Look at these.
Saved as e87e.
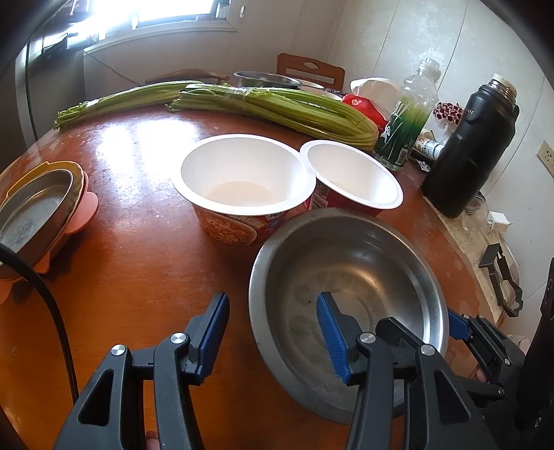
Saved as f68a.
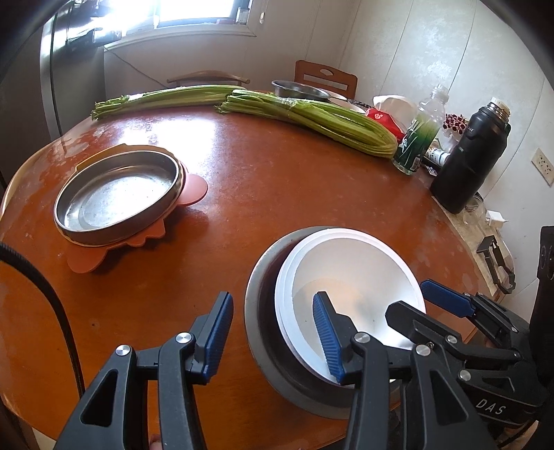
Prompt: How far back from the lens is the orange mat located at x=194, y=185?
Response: It's 0.197 m away.

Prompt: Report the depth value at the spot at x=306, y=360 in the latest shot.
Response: The spot at x=306, y=360 in the latest shot sits about 0.092 m away.

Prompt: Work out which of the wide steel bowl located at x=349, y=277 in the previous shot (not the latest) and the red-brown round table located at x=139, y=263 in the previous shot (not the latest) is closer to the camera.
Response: Pretty sure it's the red-brown round table.

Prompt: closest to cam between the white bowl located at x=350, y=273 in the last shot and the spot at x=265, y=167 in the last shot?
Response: The white bowl located at x=350, y=273 in the last shot, by the look of it.

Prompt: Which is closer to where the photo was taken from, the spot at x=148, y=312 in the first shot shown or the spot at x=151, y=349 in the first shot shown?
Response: the spot at x=151, y=349 in the first shot shown

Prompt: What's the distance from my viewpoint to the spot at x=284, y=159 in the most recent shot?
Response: 0.311 m, roughly.

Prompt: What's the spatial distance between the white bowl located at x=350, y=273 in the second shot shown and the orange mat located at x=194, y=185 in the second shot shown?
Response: Somewhere around 0.166 m.

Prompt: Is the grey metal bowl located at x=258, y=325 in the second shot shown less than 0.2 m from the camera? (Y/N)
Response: Y.

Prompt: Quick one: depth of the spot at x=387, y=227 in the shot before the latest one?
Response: About 0.157 m.

